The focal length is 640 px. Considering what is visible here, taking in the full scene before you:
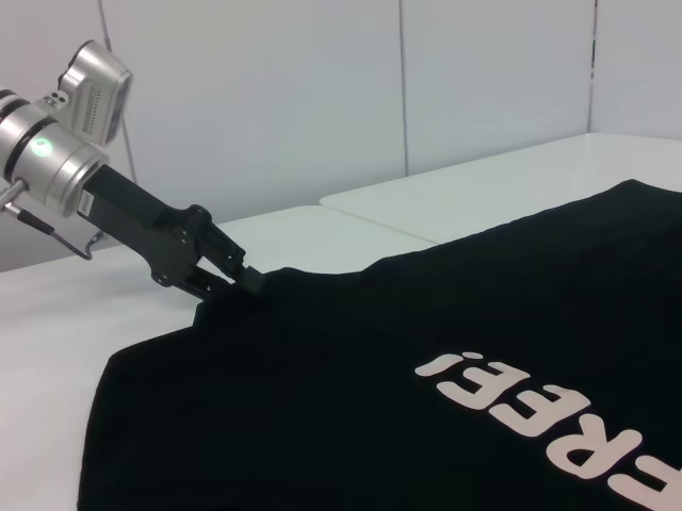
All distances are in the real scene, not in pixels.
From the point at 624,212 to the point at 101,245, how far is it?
2.027ft

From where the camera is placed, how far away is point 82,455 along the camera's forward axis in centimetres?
38.3

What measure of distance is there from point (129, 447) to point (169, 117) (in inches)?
21.29

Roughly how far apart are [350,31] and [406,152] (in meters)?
0.203

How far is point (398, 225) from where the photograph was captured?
75.4cm

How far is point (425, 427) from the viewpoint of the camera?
1.195ft

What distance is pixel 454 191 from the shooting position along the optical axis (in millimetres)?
883

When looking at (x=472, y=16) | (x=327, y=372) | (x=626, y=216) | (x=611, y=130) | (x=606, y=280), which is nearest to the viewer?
(x=327, y=372)

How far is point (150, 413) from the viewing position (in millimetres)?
403

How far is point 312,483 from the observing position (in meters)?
0.327

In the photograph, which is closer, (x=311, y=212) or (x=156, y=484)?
(x=156, y=484)

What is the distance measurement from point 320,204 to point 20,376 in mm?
475

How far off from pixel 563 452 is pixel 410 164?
0.724 meters

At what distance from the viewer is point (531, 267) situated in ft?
1.924

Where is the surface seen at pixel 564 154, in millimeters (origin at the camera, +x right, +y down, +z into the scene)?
(346, -163, 1038)

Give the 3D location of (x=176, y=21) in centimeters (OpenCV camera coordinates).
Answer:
(-20.9, -28.7, 79.4)

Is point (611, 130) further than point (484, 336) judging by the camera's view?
Yes

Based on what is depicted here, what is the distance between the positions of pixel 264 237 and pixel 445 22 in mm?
465

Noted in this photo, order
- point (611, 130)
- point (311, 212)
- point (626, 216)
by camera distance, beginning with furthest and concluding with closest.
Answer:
point (611, 130) > point (311, 212) > point (626, 216)

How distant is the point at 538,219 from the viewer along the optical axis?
722 millimetres

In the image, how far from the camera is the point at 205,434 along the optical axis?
0.375 m

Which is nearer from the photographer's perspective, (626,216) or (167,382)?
(167,382)

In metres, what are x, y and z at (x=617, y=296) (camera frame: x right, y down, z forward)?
(0.212, 0.031, 0.512)
